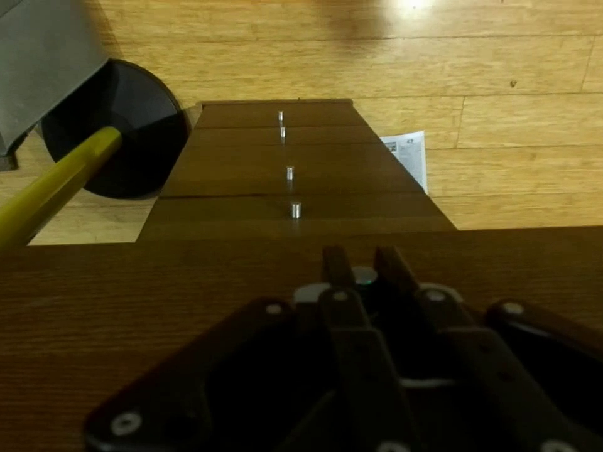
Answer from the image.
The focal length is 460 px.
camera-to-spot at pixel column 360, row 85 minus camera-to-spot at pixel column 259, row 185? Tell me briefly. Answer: Around 52.4 centimetres deeper.
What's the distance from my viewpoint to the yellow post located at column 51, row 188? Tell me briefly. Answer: Estimated at 76.2 centimetres.
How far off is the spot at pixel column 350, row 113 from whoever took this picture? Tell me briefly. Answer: Its depth is about 102.5 centimetres.
